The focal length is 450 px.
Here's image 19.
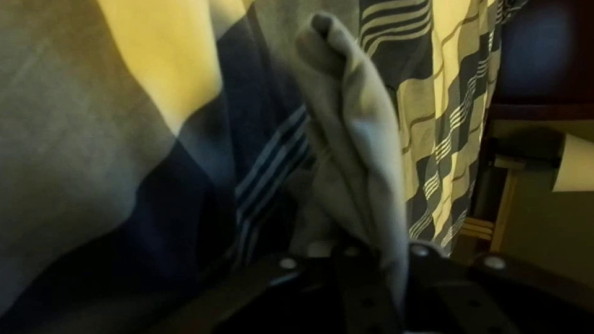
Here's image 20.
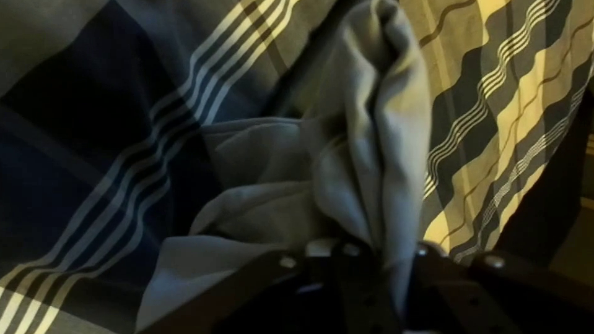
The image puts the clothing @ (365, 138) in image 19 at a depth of 122 mm.
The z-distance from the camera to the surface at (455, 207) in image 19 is 860 mm.
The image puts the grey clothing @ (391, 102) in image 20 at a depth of 120 mm.
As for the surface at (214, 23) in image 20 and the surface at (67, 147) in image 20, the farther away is the surface at (214, 23) in image 20.
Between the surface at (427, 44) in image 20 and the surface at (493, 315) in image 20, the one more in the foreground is the surface at (493, 315) in image 20.
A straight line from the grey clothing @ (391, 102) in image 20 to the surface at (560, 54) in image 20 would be 744 mm long.
